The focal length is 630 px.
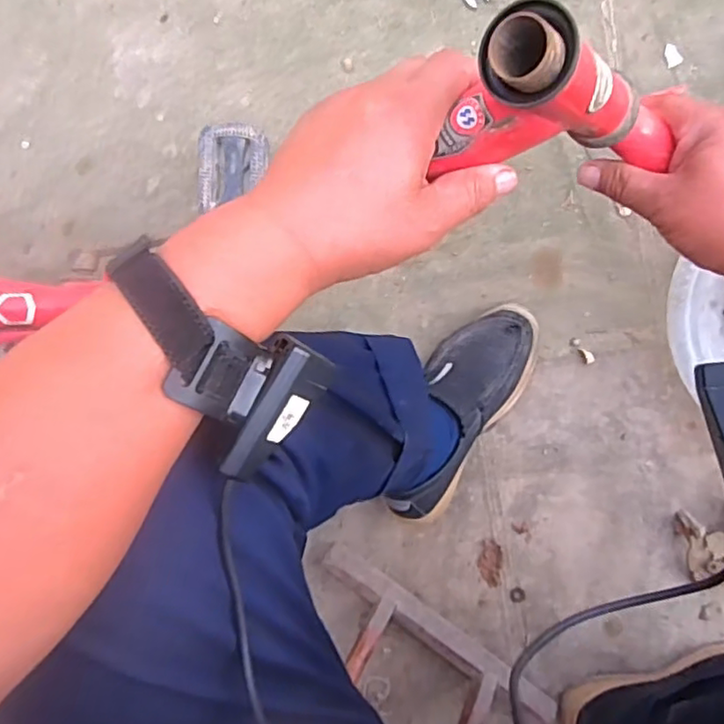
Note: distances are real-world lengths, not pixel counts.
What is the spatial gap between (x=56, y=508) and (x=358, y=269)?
153 mm

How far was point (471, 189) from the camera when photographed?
306 millimetres

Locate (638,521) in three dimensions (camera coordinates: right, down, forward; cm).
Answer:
(32.6, 18.6, 72.6)

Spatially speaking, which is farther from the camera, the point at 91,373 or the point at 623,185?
the point at 623,185

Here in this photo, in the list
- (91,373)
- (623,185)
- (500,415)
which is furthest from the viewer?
(500,415)

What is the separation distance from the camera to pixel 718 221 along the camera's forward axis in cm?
30.3

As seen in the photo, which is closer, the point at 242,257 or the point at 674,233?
the point at 242,257

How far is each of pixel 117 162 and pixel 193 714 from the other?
0.620m

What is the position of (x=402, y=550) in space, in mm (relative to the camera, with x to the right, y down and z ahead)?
(51, 223, 761)

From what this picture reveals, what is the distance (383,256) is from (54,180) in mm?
620

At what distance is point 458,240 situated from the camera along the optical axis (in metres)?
0.725

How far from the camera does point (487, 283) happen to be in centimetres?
72.2

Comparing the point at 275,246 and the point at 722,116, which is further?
the point at 722,116

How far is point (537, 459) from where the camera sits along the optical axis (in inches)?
28.93

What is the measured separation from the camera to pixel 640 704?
2.128 ft

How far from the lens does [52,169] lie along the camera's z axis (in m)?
0.760

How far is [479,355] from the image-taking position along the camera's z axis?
27.23 inches

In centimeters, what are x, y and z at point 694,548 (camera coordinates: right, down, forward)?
(38.9, 21.6, 71.6)

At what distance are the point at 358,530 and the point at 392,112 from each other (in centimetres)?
58.4

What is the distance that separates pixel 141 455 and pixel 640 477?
2.060 feet

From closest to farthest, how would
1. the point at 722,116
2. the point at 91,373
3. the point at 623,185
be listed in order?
the point at 91,373, the point at 722,116, the point at 623,185

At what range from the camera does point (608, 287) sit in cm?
70.2

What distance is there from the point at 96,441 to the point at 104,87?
2.120 ft
